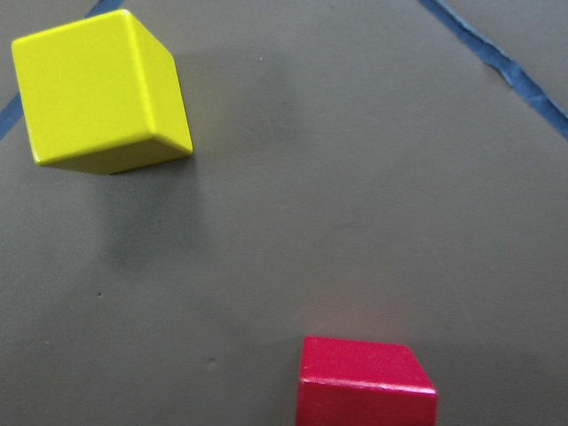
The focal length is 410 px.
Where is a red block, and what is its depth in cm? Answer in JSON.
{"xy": [366, 382], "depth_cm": 14.8}
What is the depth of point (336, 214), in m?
0.19
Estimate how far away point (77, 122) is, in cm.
15.2
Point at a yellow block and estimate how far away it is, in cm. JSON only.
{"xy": [102, 92], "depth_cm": 15.1}
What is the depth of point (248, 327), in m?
0.20
